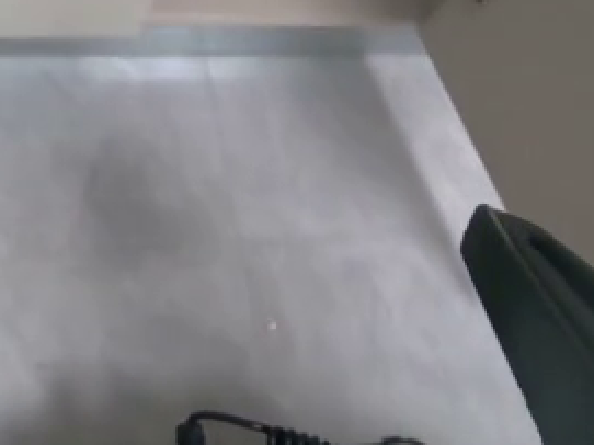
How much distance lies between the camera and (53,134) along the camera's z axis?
851 mm

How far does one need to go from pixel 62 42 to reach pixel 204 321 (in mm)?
395

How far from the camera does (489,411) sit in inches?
37.59

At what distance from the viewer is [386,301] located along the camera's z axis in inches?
37.51

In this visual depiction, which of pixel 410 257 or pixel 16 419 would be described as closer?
pixel 16 419

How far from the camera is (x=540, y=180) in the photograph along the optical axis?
87.6cm

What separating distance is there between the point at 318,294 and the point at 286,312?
5.2 cm

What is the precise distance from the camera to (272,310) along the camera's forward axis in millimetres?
886

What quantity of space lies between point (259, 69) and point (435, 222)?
0.317m

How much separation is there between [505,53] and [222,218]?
1.216ft

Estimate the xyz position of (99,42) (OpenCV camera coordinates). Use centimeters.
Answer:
(-25.3, -23.1, 90.2)

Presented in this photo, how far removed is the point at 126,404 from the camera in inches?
30.42

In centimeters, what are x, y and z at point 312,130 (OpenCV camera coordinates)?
(1.6, -12.3, 100.2)

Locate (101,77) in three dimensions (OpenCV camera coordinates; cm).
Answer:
(-25.2, -18.7, 90.6)

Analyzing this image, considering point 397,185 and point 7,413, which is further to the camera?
point 397,185

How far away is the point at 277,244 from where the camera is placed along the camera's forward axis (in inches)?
36.22

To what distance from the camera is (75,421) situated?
74.3 centimetres

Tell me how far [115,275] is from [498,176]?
0.473m

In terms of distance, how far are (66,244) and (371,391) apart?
16.25 inches

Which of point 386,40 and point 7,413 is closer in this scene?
point 7,413

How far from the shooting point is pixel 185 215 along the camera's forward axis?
88.4 cm
